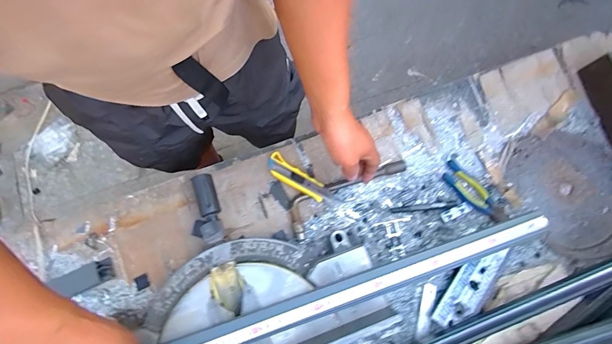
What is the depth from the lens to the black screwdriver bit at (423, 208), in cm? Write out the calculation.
Edges: (389, 210), (458, 204)
Physical span across the view ≈ 13.6 cm
Span in pixels = √((458 - 389)² + (210 - 204)²) = 69 px
Focal length ≈ 330 px
Depth = focal length · physical span / span in pixels = 330 · 13.6 / 69 = 65.0 cm
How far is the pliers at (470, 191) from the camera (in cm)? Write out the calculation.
Edges: (446, 161), (501, 221)
Physical span across the view ≈ 16.2 cm
Span in pixels = √((501 - 446)² + (221 - 161)²) = 81 px
Depth = focal length · physical span / span in pixels = 330 · 16.2 / 81 = 66.0 cm
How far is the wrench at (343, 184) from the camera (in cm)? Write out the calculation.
Edges: (293, 233), (402, 159)
Physical span across the view ≈ 25.9 cm
Span in pixels = √((402 - 293)² + (233 - 159)²) = 132 px
Depth = focal length · physical span / span in pixels = 330 · 25.9 / 132 = 64.8 cm
